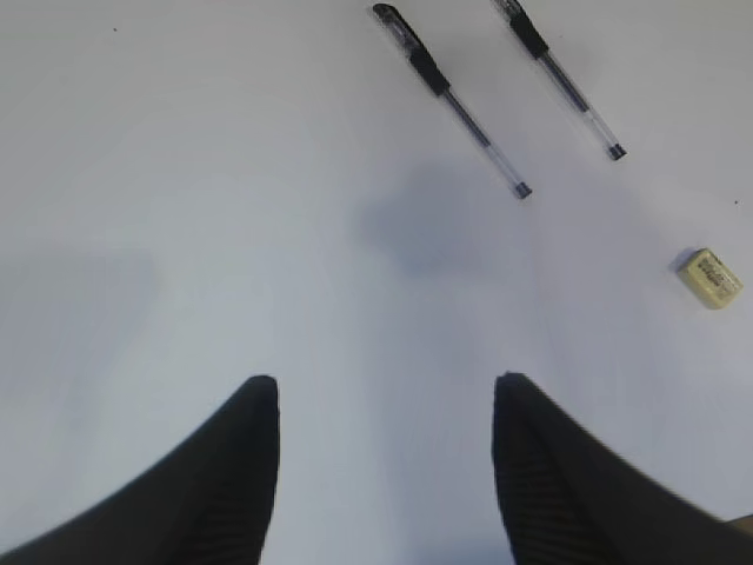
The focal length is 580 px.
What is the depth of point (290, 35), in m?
0.356
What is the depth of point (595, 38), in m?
0.386
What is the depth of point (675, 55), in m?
0.392
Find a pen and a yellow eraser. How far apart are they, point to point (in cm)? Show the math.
Pen: pixel (406, 38), depth ≈ 36.3 cm
Yellow eraser: pixel (704, 273), depth ≈ 35.6 cm
Difference across the image ≈ 23.3 cm
Depth difference = 36.3 - 35.6 = 0.7 cm
Total distance = √(difference across the image² + depth difference²) = √(23.3² + 0.7²) = 23.3 cm
